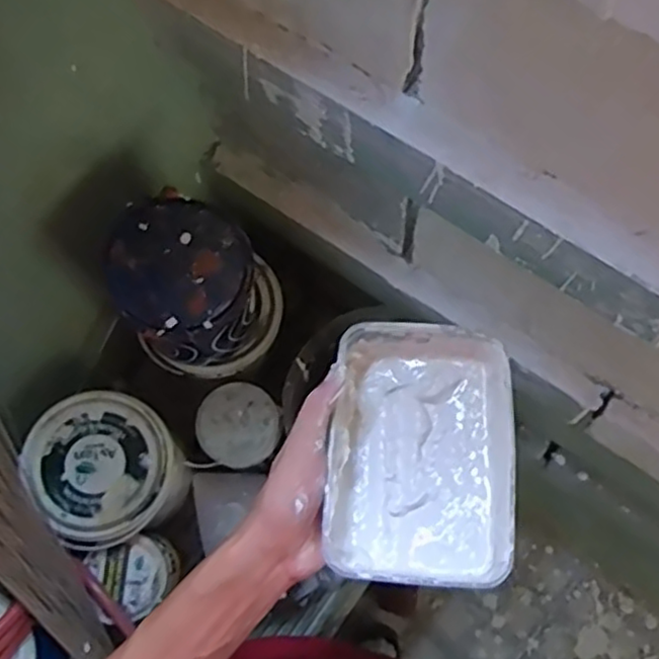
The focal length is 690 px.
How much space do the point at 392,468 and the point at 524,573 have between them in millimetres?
1117

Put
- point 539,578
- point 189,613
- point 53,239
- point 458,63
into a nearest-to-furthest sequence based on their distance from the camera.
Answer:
point 189,613, point 458,63, point 53,239, point 539,578

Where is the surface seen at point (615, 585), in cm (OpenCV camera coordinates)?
(60.2, 53.8, 138.9)

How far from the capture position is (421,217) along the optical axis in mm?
798

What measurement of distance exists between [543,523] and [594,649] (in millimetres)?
269

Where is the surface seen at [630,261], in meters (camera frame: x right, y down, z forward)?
(0.234, -0.053, 0.522)

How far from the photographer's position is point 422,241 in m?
0.81

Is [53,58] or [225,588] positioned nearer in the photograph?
[225,588]

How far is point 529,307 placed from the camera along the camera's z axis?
76.7 centimetres

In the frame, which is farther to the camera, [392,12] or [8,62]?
[8,62]

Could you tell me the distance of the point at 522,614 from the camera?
1397mm

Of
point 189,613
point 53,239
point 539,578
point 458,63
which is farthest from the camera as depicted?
point 539,578

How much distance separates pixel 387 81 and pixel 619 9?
0.877ft

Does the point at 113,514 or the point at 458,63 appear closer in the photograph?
the point at 458,63

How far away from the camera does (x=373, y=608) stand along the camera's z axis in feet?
4.62

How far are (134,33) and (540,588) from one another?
1270mm

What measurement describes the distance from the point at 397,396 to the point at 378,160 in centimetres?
24.9

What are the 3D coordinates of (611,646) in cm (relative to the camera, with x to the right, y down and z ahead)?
(58.5, 65.7, 136.5)

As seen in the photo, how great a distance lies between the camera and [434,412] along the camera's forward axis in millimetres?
472

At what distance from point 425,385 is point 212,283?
0.32 meters

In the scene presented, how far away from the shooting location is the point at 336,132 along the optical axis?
2.074 feet

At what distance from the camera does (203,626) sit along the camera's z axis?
0.41 metres

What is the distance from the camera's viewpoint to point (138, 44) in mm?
686
